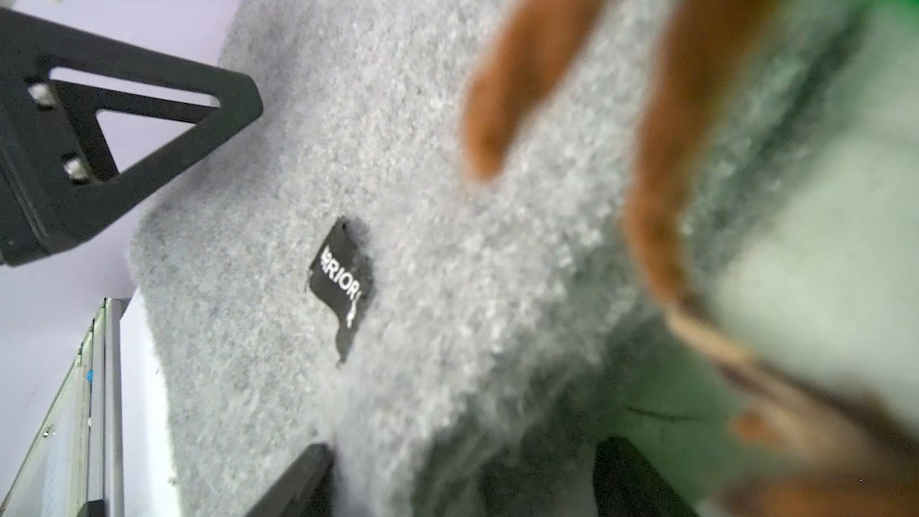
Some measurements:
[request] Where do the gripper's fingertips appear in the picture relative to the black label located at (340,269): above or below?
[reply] Below
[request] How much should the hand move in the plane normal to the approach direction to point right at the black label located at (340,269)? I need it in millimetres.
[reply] Left by 40 millimetres, up by 21 millimetres
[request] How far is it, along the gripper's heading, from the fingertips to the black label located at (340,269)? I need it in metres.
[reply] 0.047 metres
